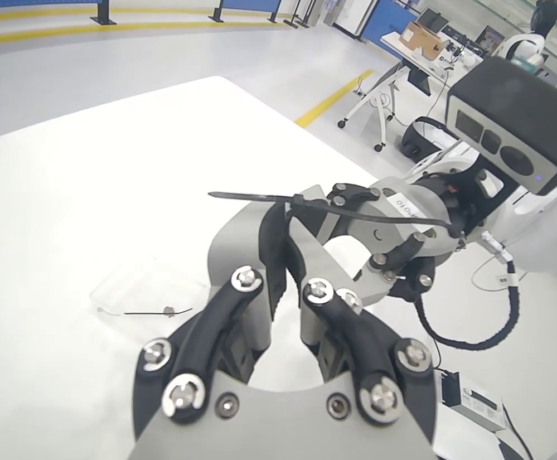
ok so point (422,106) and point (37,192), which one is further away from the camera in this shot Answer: Point (422,106).
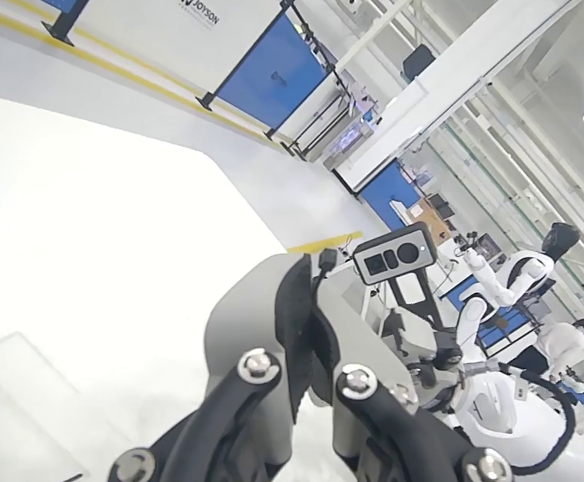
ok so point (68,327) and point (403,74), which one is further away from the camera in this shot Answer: Point (403,74).
